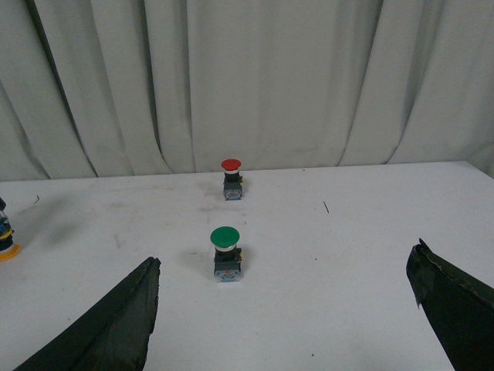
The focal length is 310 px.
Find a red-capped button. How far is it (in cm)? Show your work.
Pixel: (232, 164)
Opposite edges: (221, 165), (241, 165)
Size in the image = 241 - 221 = 20 px
Real size ~ 3.6 cm
Distance from the camera = focal length * real size / size in the image = 310 * 3.6 / 20 = 55.8 cm
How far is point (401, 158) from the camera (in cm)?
70.3
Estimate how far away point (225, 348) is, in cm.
34.7
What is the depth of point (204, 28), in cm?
53.1
